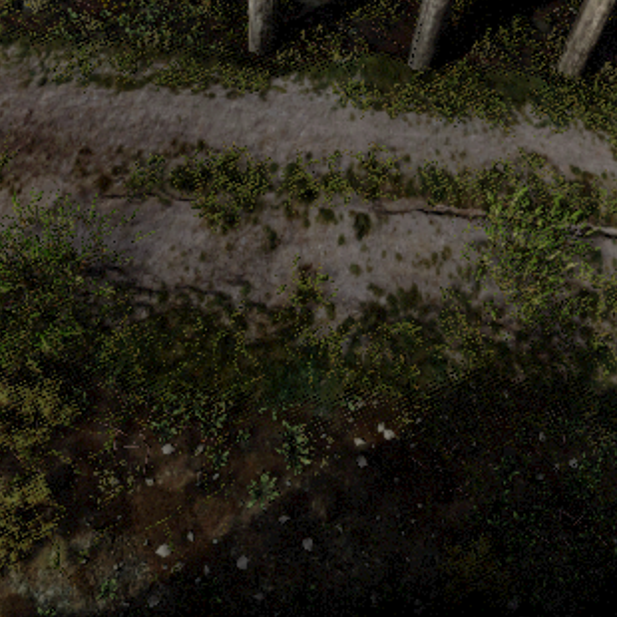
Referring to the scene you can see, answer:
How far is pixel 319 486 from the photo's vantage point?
266 inches

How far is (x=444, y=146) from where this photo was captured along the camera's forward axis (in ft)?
26.9

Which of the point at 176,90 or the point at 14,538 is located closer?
the point at 14,538

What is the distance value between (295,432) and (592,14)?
22.1 ft

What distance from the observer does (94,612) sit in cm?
638

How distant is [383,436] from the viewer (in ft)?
22.8

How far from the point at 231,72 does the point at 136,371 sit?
4.28m

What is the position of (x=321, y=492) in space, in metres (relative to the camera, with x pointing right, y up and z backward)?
(0.17, -1.73, -6.75)

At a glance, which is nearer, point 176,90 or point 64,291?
point 64,291

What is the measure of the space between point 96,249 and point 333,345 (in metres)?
2.83

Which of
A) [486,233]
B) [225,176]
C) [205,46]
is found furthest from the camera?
[205,46]

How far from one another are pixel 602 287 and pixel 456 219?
6.24 ft

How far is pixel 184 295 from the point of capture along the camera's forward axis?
7.27 metres

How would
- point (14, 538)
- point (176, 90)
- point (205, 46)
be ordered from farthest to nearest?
1. point (205, 46)
2. point (176, 90)
3. point (14, 538)

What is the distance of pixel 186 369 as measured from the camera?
7070 mm

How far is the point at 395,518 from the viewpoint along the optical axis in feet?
21.8

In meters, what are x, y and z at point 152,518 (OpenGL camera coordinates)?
(-1.43, -1.88, -6.66)

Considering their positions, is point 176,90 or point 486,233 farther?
point 176,90

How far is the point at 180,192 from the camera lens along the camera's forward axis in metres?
7.79

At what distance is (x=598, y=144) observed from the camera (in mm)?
8290

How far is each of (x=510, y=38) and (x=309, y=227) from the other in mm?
4809

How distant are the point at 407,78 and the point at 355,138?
147cm

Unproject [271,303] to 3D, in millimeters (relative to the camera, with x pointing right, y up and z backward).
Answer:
(-381, 110, -7249)
